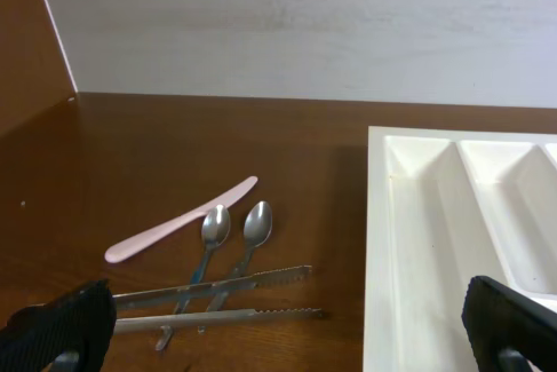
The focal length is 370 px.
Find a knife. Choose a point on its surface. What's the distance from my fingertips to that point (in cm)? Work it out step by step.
Where the fingertips would meet: at (288, 298), depth ≈ 9.5 cm
Knife: at (124, 250), depth ≈ 34.5 cm
Forward = object depth − fingertip depth = 34.5 − 9.5 = 25.0 cm
Right of the fingertips ≈ -15.6 cm
Down from the fingertips ≈ 4.4 cm
Total distance = √(forward² + right² + down²) = √(25.0² + (-15.6)² + 4.4²) = 29.8 cm
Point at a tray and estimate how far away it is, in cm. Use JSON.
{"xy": [523, 210], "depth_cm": 37.5}
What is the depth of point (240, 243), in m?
0.348
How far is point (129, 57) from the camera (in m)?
0.644
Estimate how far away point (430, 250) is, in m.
0.339
